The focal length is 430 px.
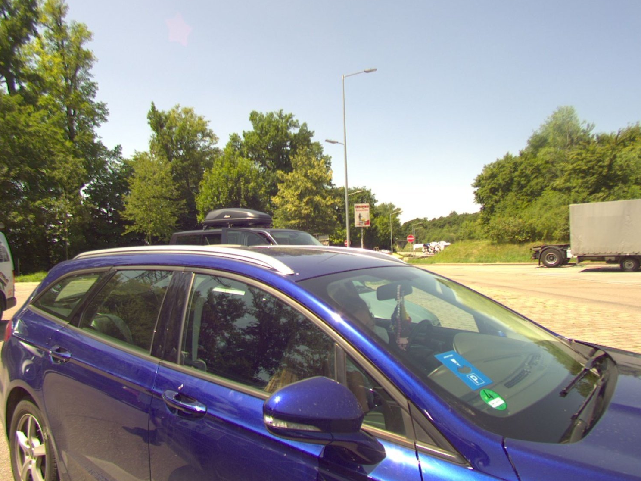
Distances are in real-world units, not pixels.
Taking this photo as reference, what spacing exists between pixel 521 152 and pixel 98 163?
45573 mm

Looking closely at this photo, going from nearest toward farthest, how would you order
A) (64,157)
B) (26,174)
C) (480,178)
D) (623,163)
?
(26,174) → (64,157) → (623,163) → (480,178)

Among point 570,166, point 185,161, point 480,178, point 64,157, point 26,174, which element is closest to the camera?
point 26,174

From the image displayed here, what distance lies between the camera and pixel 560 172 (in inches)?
1875

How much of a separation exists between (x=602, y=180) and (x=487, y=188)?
41.4ft

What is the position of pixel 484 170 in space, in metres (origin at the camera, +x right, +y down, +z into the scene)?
(18.96, -7.87, 52.23)

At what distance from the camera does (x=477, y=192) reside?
167 feet

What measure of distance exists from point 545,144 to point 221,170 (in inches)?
1458

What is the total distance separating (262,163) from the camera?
71892 millimetres

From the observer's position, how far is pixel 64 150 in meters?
29.9

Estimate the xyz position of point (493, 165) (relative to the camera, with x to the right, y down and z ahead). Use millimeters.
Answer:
(19941, -8430, 52121)

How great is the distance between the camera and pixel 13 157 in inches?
1015

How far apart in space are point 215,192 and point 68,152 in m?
11.1

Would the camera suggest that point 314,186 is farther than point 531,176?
No

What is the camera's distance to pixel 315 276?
253 centimetres

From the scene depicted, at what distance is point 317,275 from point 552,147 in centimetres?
5007

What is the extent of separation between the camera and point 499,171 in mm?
49086

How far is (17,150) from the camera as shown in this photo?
1103 inches

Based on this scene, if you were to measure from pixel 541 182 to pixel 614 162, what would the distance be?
9.42 metres

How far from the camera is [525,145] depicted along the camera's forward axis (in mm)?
61895

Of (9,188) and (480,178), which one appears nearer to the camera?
(9,188)

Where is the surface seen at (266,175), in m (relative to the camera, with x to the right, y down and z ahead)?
(-8.76, -10.17, 68.58)

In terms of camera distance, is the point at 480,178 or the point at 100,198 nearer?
the point at 100,198
